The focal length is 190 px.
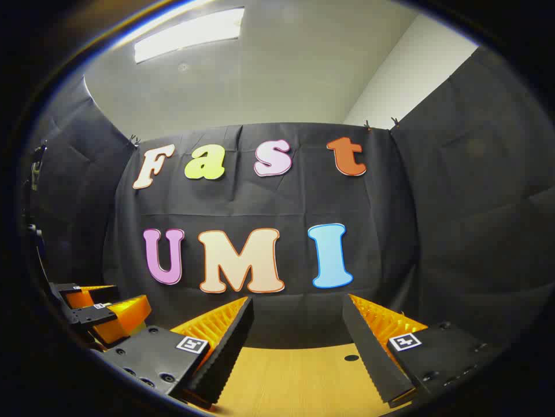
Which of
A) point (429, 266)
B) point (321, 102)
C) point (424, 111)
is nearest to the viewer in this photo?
point (429, 266)

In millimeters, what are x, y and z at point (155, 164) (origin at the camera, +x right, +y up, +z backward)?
(-769, 308, -936)

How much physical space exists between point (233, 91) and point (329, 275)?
2549mm

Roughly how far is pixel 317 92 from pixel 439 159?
7.027 ft

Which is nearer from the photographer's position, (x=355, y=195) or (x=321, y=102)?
(x=355, y=195)

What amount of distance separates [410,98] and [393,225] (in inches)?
47.13

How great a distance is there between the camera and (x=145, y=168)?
93.1 centimetres

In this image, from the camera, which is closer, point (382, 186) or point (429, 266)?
point (429, 266)

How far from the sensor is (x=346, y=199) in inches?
30.64

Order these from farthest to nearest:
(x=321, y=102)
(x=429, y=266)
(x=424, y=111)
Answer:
(x=321, y=102) → (x=424, y=111) → (x=429, y=266)

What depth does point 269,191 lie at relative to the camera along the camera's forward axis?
32.80 inches

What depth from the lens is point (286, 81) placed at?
1.86 m

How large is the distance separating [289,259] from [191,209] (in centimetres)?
51.6

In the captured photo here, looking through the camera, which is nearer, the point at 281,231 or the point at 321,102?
the point at 281,231

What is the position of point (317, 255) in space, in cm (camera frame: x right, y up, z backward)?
(15.5, -21.0, -68.9)

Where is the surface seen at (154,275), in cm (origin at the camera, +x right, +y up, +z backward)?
(-58.1, -34.0, -66.1)

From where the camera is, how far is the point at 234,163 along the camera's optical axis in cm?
89.7

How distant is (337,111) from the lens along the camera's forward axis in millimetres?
2366

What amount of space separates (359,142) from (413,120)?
0.39 meters

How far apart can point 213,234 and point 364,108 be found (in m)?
2.22

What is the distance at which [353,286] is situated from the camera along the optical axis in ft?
2.02

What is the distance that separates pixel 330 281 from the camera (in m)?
0.64

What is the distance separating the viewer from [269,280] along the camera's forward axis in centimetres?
67.2
